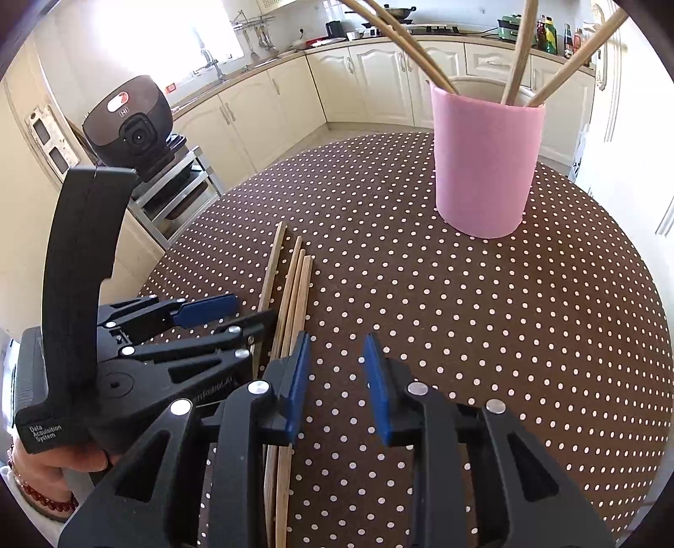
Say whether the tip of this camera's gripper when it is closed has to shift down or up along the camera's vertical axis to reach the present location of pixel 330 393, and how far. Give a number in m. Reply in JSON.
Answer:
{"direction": "down", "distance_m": 0.032}

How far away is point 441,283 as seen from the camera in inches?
6.49

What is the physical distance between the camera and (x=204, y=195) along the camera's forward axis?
0.802 metres

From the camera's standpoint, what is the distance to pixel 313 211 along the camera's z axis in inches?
9.49

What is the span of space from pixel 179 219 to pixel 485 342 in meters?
0.905

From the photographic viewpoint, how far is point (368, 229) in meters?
0.210

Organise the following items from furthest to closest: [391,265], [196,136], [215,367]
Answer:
[196,136]
[391,265]
[215,367]

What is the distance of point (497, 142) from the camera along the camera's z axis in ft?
0.373

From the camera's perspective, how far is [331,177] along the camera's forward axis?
0.270 metres

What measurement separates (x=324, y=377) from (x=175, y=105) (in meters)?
2.145

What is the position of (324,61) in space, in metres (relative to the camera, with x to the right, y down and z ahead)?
(-0.089, -1.565, 1.439)

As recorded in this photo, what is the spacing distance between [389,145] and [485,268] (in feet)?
0.652

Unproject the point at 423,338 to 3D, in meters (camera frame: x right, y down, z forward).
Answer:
(0.052, 0.038, 0.147)

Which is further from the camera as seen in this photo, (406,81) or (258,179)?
(406,81)

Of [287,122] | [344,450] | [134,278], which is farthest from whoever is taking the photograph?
[287,122]

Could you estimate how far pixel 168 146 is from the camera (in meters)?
0.621

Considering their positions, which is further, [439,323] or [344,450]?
[439,323]

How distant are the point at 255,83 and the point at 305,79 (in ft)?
1.545

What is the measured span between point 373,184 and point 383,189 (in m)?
0.014

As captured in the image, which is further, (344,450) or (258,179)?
(258,179)

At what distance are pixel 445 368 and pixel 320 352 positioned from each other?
7.6cm

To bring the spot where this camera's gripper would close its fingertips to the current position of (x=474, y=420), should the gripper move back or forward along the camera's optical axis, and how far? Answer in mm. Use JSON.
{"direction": "back", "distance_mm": 64}

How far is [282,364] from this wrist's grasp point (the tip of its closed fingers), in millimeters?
40

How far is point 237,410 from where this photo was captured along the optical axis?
6.4cm

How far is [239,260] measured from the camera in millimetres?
228

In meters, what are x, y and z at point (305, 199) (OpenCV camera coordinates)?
(-0.031, -0.077, 0.257)

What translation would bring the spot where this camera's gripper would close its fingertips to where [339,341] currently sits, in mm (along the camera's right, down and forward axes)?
(1, 5, 30)
